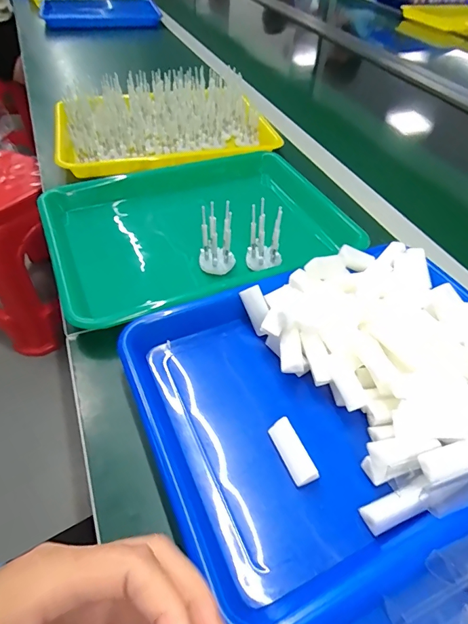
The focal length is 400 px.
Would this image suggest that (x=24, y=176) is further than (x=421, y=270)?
Yes

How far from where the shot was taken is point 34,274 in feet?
4.401

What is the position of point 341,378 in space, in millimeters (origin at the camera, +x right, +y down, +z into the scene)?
(86, 53, 317)

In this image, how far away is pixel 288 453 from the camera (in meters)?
0.288

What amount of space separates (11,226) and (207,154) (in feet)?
1.964

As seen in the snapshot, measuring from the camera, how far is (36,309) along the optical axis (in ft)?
3.547

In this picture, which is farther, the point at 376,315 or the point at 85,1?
the point at 85,1

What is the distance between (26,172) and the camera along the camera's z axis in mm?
991

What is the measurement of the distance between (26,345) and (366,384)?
1.092 meters

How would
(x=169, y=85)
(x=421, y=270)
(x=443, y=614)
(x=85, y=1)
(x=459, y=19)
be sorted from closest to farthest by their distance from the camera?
(x=443, y=614) → (x=421, y=270) → (x=169, y=85) → (x=85, y=1) → (x=459, y=19)

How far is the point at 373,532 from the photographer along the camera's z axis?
26.1cm

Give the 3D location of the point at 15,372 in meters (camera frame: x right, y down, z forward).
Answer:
(-0.657, 0.182, 1.188)

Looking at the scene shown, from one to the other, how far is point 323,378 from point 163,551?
0.593 feet

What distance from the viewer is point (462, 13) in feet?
4.047

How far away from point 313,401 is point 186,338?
12.9cm

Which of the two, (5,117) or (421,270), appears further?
(5,117)

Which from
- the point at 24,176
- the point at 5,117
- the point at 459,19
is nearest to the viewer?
the point at 24,176

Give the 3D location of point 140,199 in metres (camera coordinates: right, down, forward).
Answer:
(-0.126, -0.152, 0.532)

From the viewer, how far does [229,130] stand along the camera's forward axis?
0.631 m

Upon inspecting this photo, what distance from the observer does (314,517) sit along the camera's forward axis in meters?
0.271

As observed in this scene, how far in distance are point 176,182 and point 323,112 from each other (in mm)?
1811

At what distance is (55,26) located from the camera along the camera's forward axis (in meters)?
0.960

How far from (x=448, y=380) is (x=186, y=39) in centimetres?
116.8
